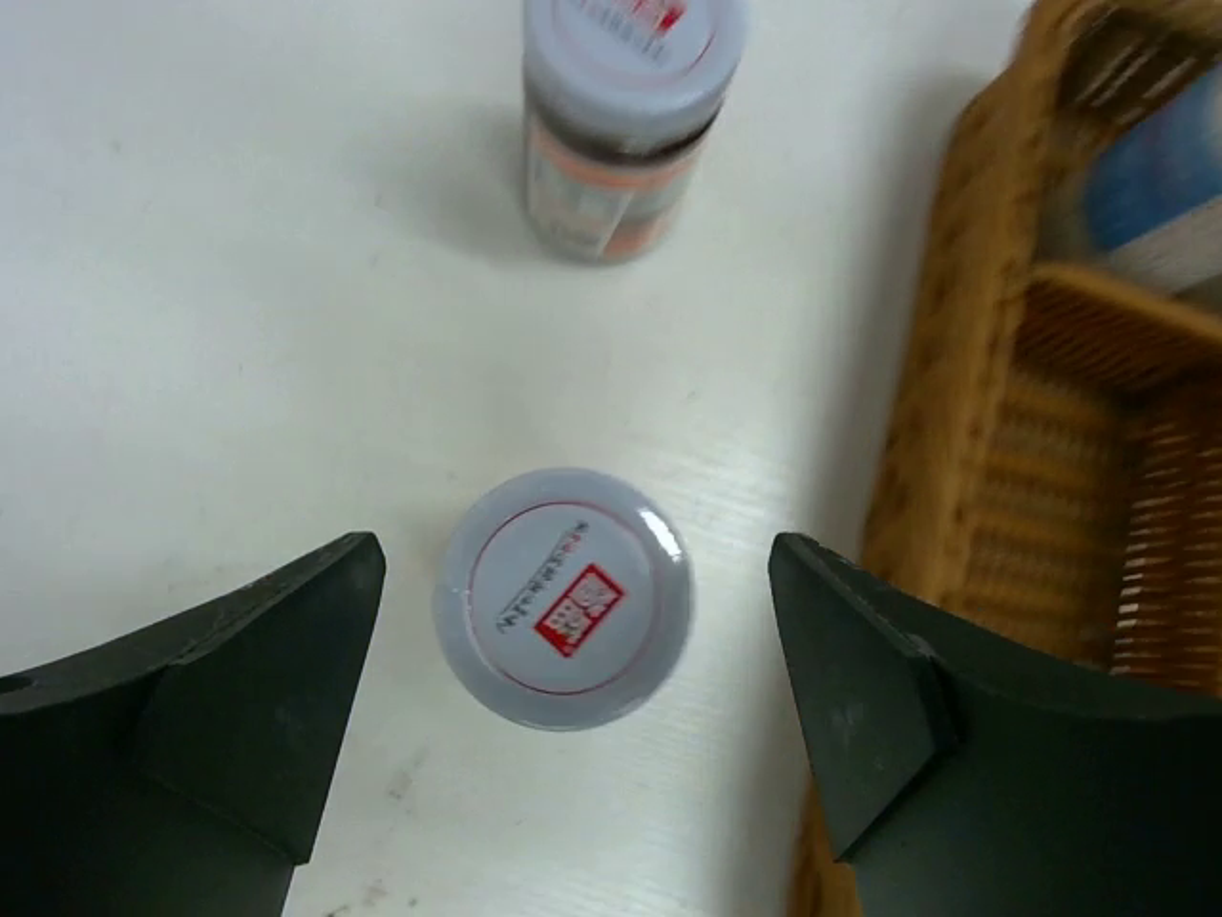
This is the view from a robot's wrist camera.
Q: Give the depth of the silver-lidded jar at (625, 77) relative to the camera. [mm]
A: 198 millimeters
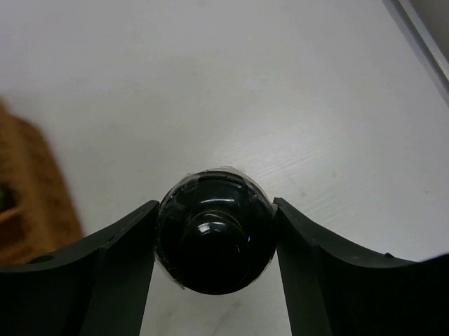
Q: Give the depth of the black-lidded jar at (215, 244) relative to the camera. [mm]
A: 98 millimeters
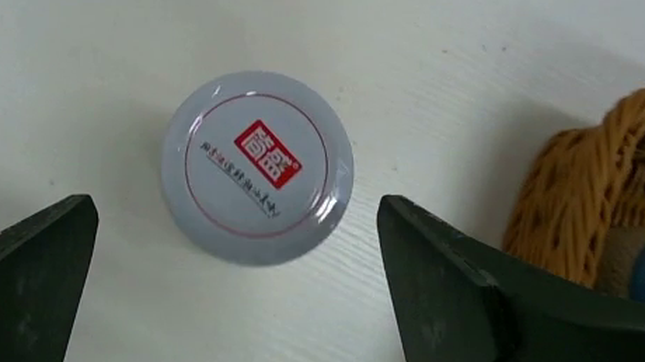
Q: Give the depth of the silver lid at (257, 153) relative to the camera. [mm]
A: 169 millimeters
